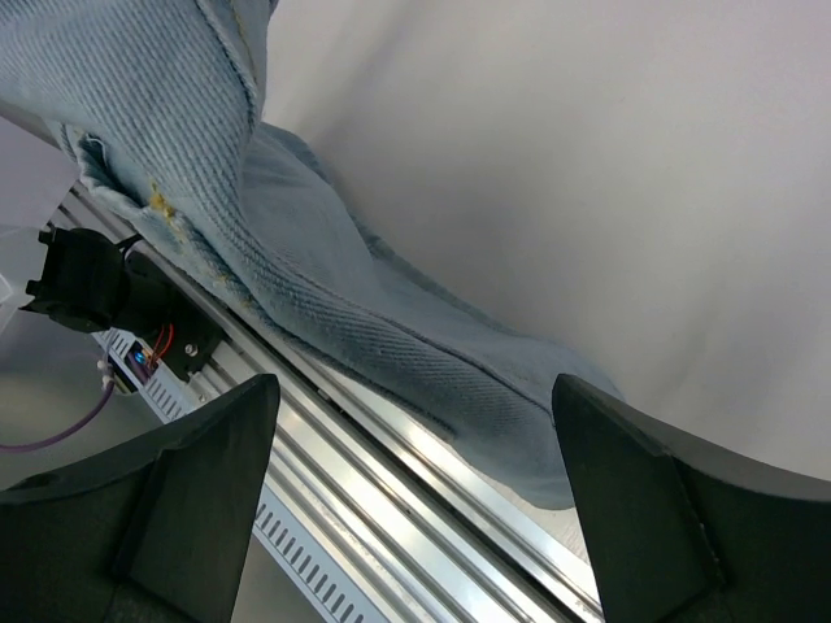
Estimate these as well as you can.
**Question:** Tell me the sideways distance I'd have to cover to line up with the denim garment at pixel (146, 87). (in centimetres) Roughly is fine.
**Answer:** Relative to the jaws, the side-to-side position of the denim garment is 7 cm left.

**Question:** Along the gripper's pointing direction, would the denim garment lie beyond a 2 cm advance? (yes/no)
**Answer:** yes

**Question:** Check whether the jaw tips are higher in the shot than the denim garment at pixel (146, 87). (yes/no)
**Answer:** No.

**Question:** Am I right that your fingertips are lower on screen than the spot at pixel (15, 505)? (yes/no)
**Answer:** No.

